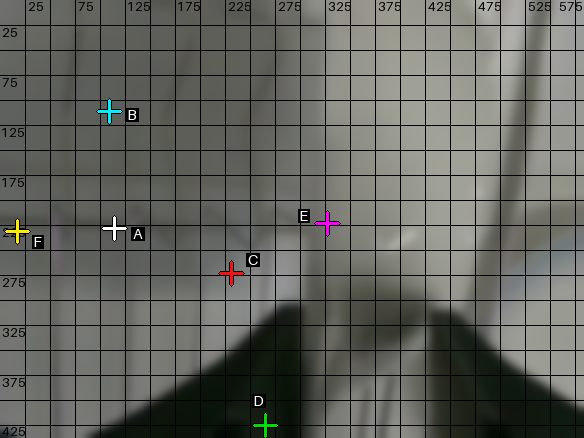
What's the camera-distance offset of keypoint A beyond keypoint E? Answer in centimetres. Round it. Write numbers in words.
nineteen centimetres
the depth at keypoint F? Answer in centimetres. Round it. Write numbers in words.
thirty-one centimetres
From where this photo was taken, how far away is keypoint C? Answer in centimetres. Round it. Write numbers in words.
thirty-three centimetres
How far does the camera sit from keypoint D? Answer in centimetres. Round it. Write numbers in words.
ten centimetres
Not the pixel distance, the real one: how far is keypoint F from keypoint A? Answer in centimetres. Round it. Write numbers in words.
four centimetres
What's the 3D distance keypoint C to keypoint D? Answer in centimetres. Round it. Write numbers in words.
twenty-three centimetres
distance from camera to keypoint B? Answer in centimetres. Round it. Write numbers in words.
thirty centimetres
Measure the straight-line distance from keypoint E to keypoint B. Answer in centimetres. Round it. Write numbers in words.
twenty centimetres
